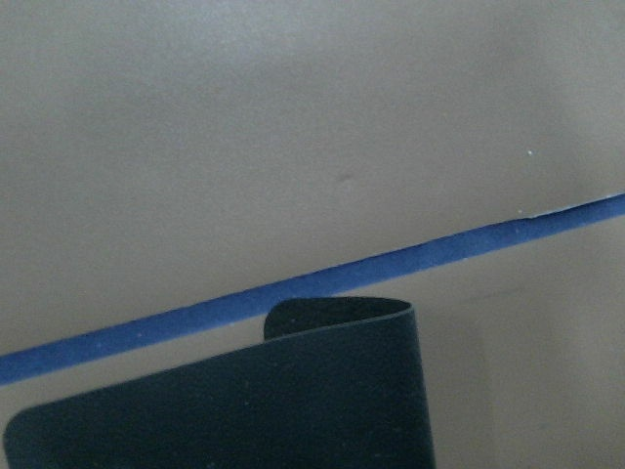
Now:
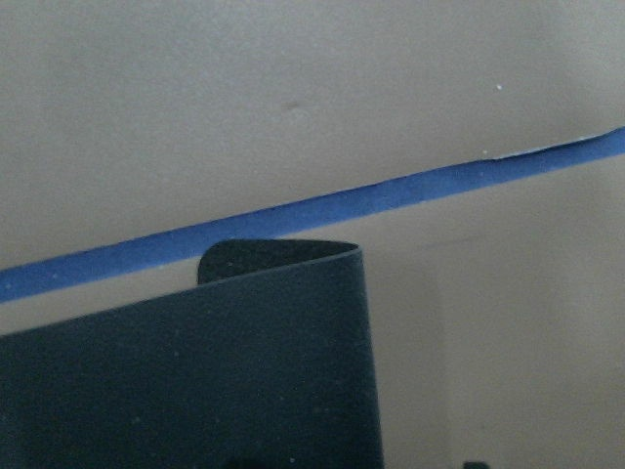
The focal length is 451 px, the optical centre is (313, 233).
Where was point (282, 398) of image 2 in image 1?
[345, 446]
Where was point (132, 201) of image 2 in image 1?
[205, 267]
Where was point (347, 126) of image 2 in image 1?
[393, 193]
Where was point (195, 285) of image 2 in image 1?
[262, 341]
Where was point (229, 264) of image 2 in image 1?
[292, 321]
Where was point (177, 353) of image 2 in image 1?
[249, 405]
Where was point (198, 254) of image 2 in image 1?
[264, 312]
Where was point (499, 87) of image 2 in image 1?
[530, 152]
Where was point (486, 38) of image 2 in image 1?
[516, 110]
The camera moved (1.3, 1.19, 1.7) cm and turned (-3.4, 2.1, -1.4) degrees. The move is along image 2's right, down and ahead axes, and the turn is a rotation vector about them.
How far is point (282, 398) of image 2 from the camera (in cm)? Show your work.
Match in image 1: (345, 446)
Lens distortion: small
With the camera's turn undone = (345, 446) rotated by (3.4, -2.1, 1.4) degrees = (323, 414)
Disparity in x = 323 - 282 = 41 px
Pixels from centre = 323 - 313 = 10 px
Depth = (focal length × move right - pixels from centre × move ahead) / disparity = (451 × 1.3 - 10 × 1.7) / 41 = (586.3 - 17) / 41 = 569.3 / 41 = 13.9 cm
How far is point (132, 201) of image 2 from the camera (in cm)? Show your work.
Match in image 1: (205, 267)
Lens distortion: small
With the camera's turn undone = (205, 267) rotated by (3.4, -2.1, 1.4) degrees = (187, 238)
Disparity in x = 187 - 132 = 55 px
Pixels from centre = 187 - 313 = -126 px
Depth = (focal length × move right - pixels from centre × move ahead) / disparity = (451 × 1.3 - (-126) × 1.7) / 55 = (586.3 - (-214.2)) / 55 = 800.5 / 55 = 14.6 cm
